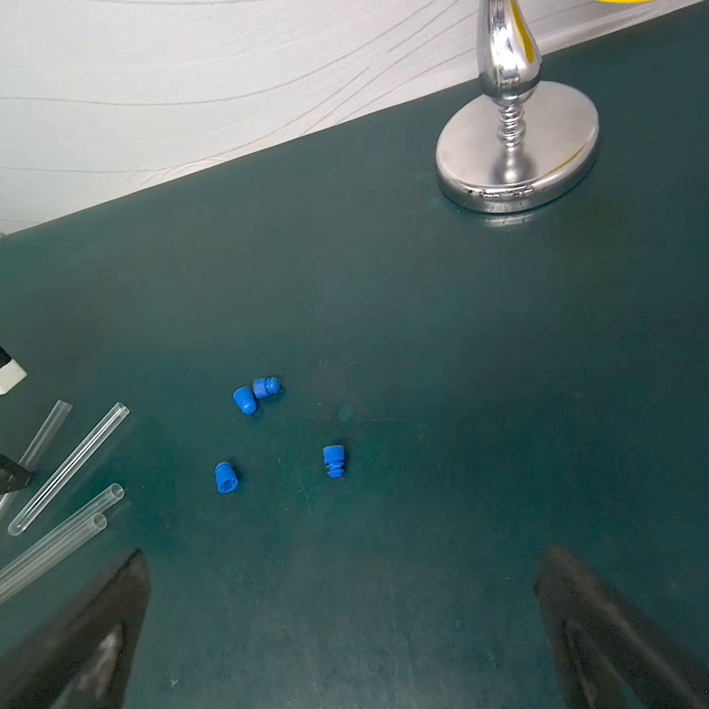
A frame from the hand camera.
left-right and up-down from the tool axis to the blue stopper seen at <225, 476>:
9.8cm to the left, then 15.2cm down.
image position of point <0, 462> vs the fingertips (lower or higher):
Higher.
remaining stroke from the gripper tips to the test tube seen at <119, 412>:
28.5cm.
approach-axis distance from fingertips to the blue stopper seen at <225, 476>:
19.0cm.
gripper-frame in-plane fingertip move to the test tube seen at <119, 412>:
23.8cm to the left, then 16.0cm down.
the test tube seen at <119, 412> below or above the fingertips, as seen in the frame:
Above.
